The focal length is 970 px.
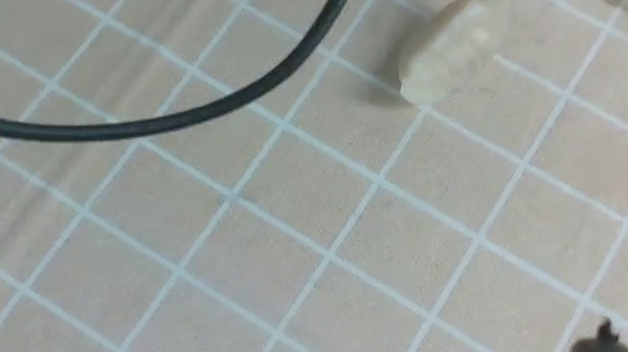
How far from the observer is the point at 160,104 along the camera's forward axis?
42.4 centimetres

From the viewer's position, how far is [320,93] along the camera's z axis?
1.408 ft

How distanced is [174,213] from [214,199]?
18mm

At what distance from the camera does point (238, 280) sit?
39.6 centimetres

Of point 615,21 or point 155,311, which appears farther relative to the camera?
point 615,21

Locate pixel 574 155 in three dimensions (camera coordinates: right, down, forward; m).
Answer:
(0.112, -0.009, 0.423)

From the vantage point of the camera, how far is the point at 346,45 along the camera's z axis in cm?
43.8

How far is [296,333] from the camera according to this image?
38.9 centimetres

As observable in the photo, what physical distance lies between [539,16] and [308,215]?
14.3 centimetres

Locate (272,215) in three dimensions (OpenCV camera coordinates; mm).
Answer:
(-17, 17, 407)

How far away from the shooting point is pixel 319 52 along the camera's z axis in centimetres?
43.7

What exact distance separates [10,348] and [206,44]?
0.514 feet

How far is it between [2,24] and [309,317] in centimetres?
19.3

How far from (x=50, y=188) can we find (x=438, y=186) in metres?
0.165

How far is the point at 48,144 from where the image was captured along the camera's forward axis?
0.415m

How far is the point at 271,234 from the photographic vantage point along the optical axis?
404mm

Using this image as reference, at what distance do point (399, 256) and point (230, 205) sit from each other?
7.3 cm

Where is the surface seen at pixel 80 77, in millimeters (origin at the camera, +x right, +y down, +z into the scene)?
(-104, -44, 428)

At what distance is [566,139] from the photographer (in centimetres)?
42.6
